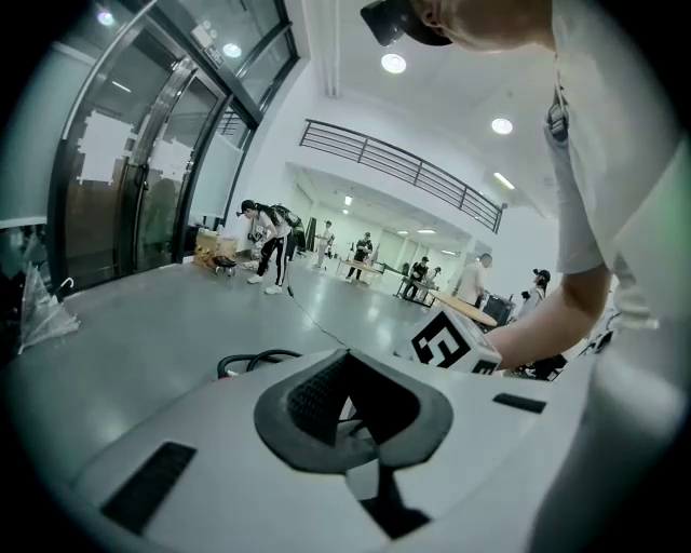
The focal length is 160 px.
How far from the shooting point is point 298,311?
2010 mm

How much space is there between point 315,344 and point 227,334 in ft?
2.698

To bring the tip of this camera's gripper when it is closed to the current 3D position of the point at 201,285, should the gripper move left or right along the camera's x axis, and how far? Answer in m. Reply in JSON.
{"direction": "left", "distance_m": 1.761}

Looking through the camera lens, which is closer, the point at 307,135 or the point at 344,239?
the point at 307,135

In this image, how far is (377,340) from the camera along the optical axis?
6.475 ft

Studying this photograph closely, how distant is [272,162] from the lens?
284.6 cm

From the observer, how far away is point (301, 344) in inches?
57.60

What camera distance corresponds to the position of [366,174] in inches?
138.54

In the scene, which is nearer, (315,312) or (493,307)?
(315,312)

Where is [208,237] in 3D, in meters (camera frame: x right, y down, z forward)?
(-2.014, -0.580, 1.932)

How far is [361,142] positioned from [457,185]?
9.380ft

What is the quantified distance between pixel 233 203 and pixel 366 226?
5338mm

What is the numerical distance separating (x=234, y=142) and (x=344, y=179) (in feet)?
8.125

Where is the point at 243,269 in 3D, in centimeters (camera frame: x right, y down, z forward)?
(-178.8, -12.4, 254.8)

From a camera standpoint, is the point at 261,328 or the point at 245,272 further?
the point at 245,272

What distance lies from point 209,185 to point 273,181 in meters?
1.606

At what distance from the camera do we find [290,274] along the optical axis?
3.258 metres

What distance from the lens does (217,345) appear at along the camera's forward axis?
3.314ft

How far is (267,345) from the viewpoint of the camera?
1262 mm

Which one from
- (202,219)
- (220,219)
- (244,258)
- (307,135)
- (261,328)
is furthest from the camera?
(307,135)

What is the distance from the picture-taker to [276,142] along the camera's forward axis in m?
2.610

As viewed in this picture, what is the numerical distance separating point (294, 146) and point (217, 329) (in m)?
4.236

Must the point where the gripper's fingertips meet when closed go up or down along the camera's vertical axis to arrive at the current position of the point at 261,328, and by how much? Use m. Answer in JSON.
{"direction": "down", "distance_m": 0.451}

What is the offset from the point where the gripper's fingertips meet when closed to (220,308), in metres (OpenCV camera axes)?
(-1.298, 0.273, 1.303)

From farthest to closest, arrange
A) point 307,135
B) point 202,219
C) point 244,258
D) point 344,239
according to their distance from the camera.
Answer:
point 344,239
point 307,135
point 244,258
point 202,219

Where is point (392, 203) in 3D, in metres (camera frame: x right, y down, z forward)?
(1.265, -2.022, 4.188)

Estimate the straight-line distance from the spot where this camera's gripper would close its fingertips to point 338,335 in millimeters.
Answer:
1820
